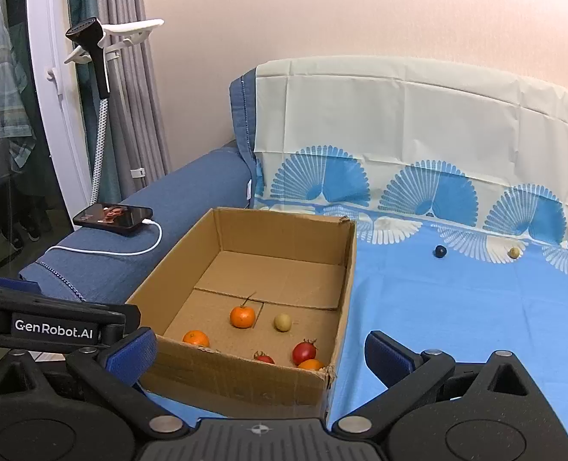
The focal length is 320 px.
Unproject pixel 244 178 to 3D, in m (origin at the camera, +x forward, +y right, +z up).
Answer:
(0.855, -0.106, 0.140)

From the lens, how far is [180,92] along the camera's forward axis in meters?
1.099

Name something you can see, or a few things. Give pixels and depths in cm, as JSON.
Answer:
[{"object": "tan fruit", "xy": [514, 253], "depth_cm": 64.0}, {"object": "pale yellow fruit", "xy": [282, 322], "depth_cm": 47.6}, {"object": "dark fruit", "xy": [440, 251], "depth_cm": 66.2}, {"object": "stemmed mandarin", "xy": [241, 316], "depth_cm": 47.9}]

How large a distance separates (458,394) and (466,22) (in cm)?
100.8

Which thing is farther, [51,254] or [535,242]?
[535,242]

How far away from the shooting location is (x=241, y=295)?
1.821ft

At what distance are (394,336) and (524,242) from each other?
526 millimetres

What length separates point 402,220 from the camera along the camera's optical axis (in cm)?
79.3

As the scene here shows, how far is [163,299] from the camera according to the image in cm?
47.5

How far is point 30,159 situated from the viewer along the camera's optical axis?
1166 millimetres

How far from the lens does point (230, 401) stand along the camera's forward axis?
355mm

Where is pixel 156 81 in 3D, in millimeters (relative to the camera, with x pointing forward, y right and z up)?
(1103, -488, 602)

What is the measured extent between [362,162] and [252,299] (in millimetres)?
471

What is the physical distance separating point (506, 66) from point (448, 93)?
28.5cm

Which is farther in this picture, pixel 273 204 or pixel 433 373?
pixel 273 204

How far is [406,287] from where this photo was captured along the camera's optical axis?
0.593 meters

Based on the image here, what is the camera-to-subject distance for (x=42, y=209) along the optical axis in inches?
53.34

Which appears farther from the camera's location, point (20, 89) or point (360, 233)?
point (20, 89)
